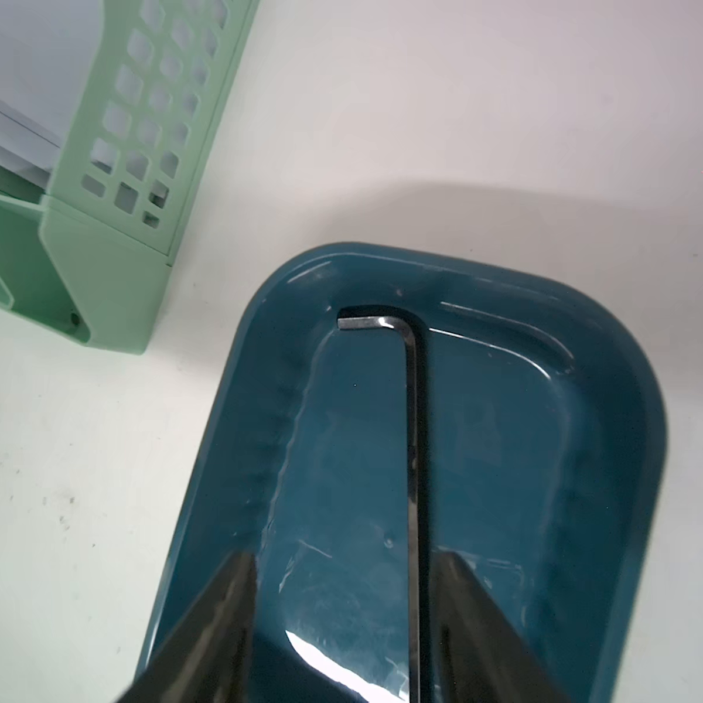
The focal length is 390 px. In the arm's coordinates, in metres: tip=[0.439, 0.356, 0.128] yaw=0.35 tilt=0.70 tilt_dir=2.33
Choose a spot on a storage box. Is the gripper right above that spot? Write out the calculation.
Storage box: pixel (648, 425)
Going straight down, the gripper lands at: (405, 495)
Error right in the picture ≈ 0.087 m
Error up in the picture ≈ 0.034 m
Picture right, in the arm's axes = (cos(yaw), sin(yaw)) = (cos(0.35), sin(0.35)) = (0.939, 0.343)
Picture up, in the arm's axes = (-sin(yaw), cos(yaw)) = (-0.343, 0.939)
Move = error right * picture right + error up * picture up = 0.087 * (0.939, 0.343) + 0.034 * (-0.343, 0.939) = (0.070, 0.062) m
Goal = tip + move = (0.439, 0.356) + (0.070, 0.062) = (0.509, 0.418) m
Length of the move = sqrt(0.070^2 + 0.062^2) = 0.094 m
Lined up (within 0.02 m)? 0.094 >= 0.02, so no
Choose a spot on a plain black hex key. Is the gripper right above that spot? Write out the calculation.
Plain black hex key: pixel (415, 456)
Going straight down, the gripper lands at: (405, 495)
Error right in the picture ≈ 0.006 m
Error up in the picture ≈ 0.018 m
Picture right, in the arm's axes = (cos(yaw), sin(yaw)) = (cos(0.35), sin(0.35)) = (0.939, 0.343)
Picture up, in the arm's axes = (-sin(yaw), cos(yaw)) = (-0.343, 0.939)
Move = error right * picture right + error up * picture up = 0.006 * (0.939, 0.343) + 0.018 * (-0.343, 0.939) = (-0.001, 0.019) m
Goal = tip + move = (0.439, 0.356) + (-0.001, 0.019) = (0.438, 0.375) m
Length of the move = sqrt((-0.001)^2 + 0.019^2) = 0.019 m
Lined up (within 0.02 m)? 0.019 < 0.02, so yes
